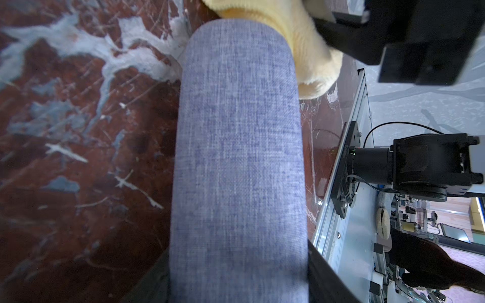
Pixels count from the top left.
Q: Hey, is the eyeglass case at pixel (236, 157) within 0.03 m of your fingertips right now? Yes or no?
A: No
